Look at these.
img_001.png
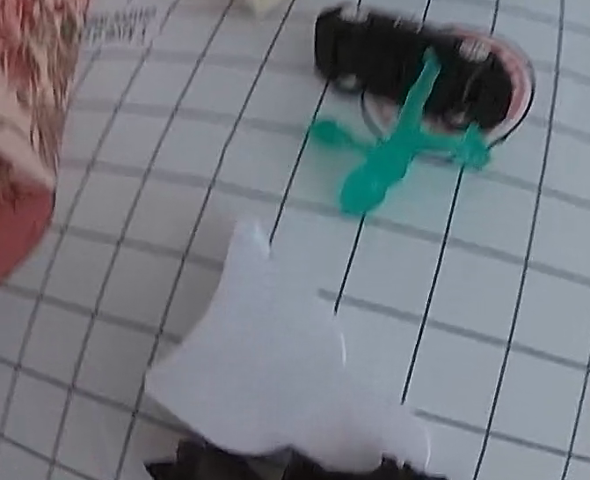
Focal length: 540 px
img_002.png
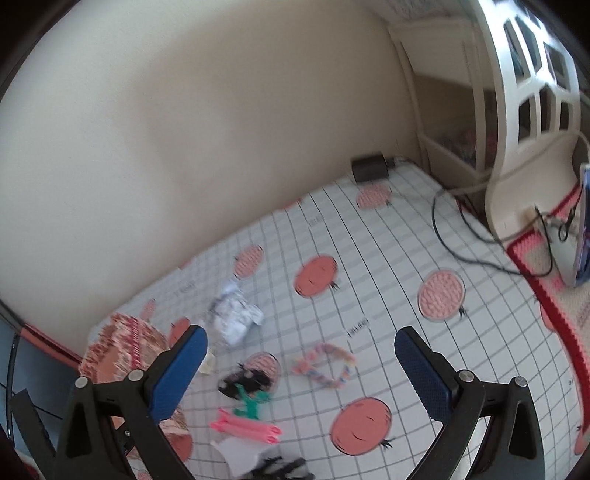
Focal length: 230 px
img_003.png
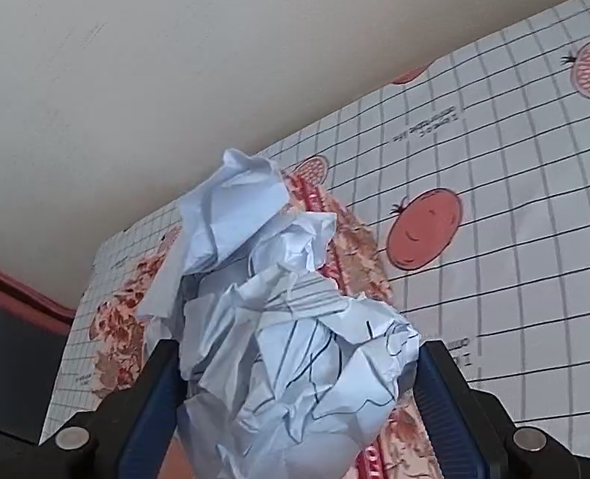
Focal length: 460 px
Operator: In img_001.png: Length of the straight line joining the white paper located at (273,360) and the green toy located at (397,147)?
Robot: 85 mm
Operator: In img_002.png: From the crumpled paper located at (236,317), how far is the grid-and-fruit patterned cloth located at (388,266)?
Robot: 219 mm
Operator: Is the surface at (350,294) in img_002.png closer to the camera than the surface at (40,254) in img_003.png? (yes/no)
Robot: Yes
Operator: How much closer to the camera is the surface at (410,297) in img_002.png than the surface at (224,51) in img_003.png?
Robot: 263 mm
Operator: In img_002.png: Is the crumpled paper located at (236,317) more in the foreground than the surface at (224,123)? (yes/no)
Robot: Yes
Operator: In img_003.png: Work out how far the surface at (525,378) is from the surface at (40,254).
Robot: 1060 mm
